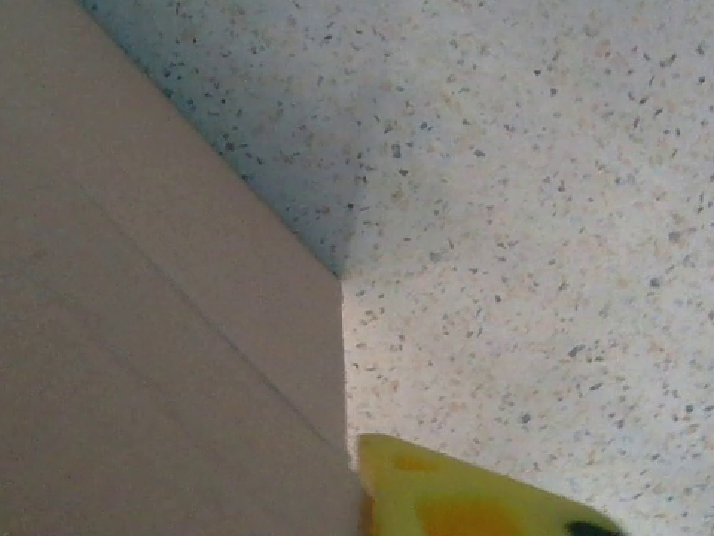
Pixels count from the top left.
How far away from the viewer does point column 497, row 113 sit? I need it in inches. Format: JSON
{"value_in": 7.8}
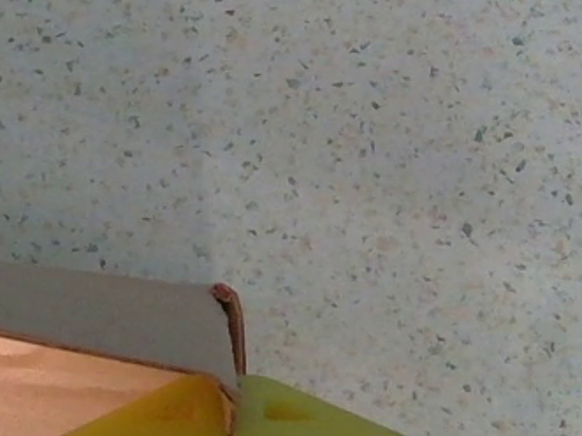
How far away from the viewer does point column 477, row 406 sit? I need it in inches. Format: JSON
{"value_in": 8.5}
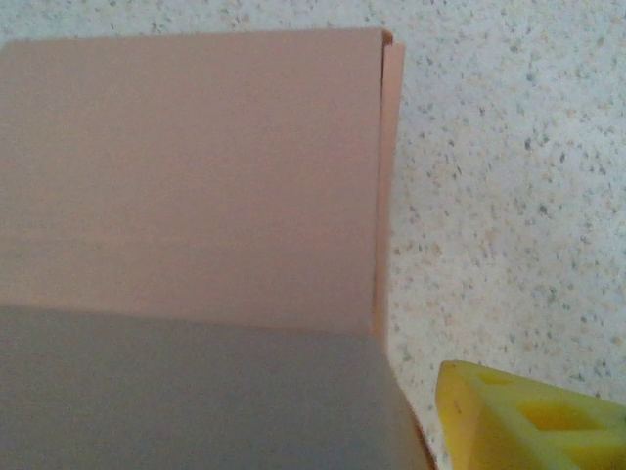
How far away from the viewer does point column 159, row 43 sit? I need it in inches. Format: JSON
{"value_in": 5.2}
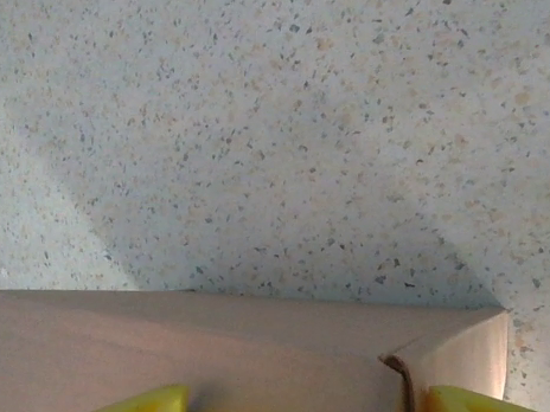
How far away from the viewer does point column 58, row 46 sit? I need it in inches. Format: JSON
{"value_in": 11.8}
